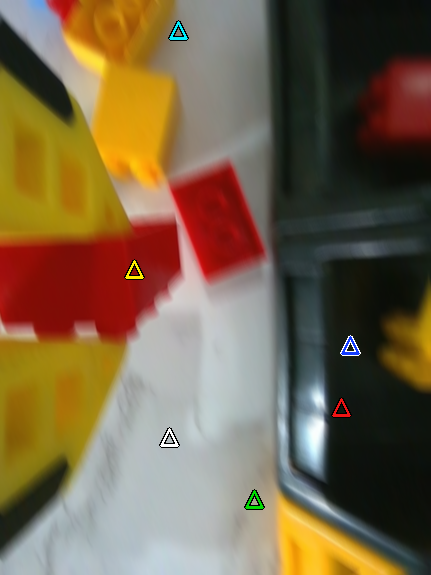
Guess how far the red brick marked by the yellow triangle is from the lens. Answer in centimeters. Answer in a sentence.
The red brick marked by the yellow triangle lies at roughly 8.1 centimeters from the camera.

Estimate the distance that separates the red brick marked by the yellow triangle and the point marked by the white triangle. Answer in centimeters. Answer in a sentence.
Going straight from the red brick marked by the yellow triangle to the point marked by the white triangle covers 14.2 centimeters.

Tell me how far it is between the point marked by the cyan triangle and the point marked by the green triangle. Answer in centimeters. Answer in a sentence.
A straight line from the point marked by the cyan triangle to the point marked by the green triangle would be 25.6 centimeters long.

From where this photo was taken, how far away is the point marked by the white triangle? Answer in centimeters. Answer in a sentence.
The camera depth at the point marked by the white triangle is 19.3 centimeters.

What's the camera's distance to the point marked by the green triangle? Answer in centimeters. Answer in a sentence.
Measured from the camera, the point marked by the green triangle is 19.5 centimeters away.

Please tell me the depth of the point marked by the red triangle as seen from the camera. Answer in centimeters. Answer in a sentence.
The depth of the point marked by the red triangle is 18.9 centimeters.

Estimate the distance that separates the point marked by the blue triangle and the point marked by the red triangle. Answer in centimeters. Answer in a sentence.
The direct distance between the point marked by the blue triangle and the point marked by the red triangle works out to 3.4 centimeters.

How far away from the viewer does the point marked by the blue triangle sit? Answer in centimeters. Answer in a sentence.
The point marked by the blue triangle lies at roughly 18.6 centimeters from the camera.

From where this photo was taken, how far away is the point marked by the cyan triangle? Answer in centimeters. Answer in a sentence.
Looking through the camera, the point marked by the cyan triangle is about 18.1 centimeters away.

